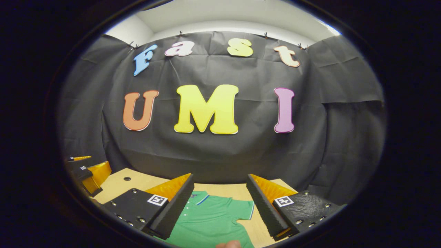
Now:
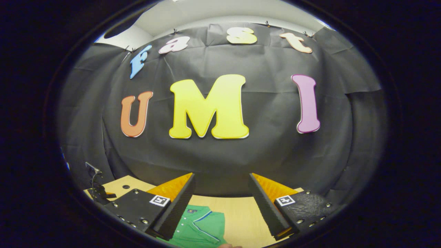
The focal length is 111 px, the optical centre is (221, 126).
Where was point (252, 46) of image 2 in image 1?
[247, 59]
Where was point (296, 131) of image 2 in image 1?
[273, 131]
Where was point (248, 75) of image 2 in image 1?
[241, 86]
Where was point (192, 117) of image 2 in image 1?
[195, 116]
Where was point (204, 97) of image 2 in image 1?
[206, 101]
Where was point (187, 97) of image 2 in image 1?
[191, 100]
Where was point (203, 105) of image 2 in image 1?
[205, 107]
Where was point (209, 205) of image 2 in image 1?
[206, 190]
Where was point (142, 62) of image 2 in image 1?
[147, 61]
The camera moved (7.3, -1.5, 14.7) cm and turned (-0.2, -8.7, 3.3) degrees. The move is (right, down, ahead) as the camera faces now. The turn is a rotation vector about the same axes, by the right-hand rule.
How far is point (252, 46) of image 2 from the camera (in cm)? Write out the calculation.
Same point in image 1: (247, 59)
Lens distortion: too large to triangulate
Depth by eye ≈ 52.1 cm
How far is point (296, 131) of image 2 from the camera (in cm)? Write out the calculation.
Same point in image 1: (273, 131)
Lens distortion: too large to triangulate
Depth by eye ≈ 43.2 cm
